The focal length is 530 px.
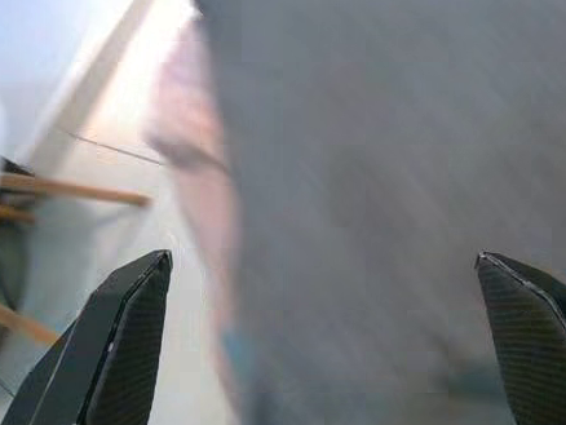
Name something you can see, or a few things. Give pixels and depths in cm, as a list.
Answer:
- blurred grey pillow (414, 91): 18.6 cm

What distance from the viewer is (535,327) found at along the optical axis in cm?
8.9

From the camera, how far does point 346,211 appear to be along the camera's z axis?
0.187 metres

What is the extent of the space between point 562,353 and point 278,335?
0.403ft

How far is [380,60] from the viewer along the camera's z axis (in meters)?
0.198

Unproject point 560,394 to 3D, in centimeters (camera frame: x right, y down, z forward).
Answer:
(4.3, 2.8, 8.1)

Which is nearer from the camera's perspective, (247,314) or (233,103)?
(247,314)

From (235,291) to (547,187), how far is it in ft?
0.388

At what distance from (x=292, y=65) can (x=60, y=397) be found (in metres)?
0.182

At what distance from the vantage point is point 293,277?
193 millimetres

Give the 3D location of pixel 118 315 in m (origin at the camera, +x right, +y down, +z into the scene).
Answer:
(-0.026, 0.016, 0.081)

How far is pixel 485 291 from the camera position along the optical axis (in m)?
0.111

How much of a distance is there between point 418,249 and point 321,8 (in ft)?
0.386

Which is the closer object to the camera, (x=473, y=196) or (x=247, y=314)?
(x=473, y=196)

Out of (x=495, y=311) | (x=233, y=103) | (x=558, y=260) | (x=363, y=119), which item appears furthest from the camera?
(x=233, y=103)

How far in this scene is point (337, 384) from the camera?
18.5cm

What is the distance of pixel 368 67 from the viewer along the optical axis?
200mm

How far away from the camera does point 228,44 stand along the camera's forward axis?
26.2 cm
